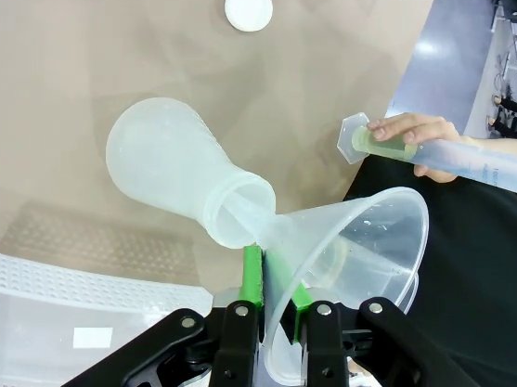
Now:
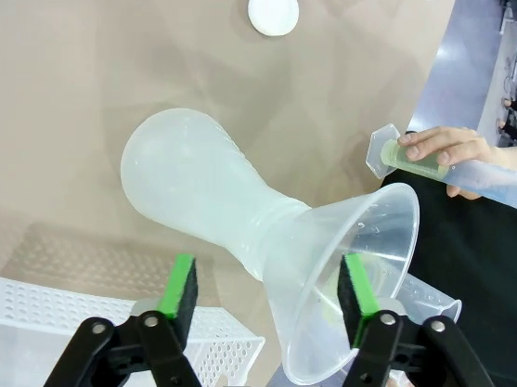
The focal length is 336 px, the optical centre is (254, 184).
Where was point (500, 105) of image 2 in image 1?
[490, 102]
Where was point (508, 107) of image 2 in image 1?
[498, 104]
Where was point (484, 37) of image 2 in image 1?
[475, 35]
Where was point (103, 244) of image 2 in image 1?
[90, 222]
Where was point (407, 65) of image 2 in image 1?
[383, 59]
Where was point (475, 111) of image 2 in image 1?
[465, 108]
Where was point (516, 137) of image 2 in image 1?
[506, 135]
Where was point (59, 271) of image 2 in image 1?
[50, 247]
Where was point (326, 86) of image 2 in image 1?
[300, 78]
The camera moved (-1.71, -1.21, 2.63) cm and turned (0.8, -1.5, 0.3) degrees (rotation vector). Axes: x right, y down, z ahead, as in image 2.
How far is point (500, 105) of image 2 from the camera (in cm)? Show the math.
In image 1: (490, 102)
Lens distortion: too large to triangulate
Estimated depth ≈ 343.0 cm
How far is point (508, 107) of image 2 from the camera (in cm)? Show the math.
In image 1: (498, 104)
Lens distortion: too large to triangulate
Estimated depth ≈ 355.6 cm
